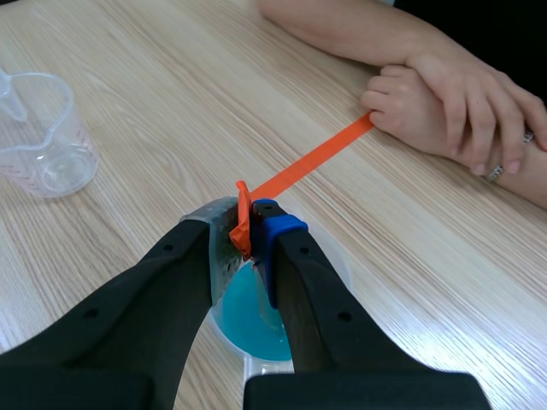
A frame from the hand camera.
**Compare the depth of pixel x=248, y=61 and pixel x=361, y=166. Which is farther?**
Pixel x=248, y=61, I'd say.

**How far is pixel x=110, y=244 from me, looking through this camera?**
Around 31 cm.

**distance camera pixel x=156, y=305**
Somewhere near 7 cm.

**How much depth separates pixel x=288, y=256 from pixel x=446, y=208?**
Around 25 cm, I think.

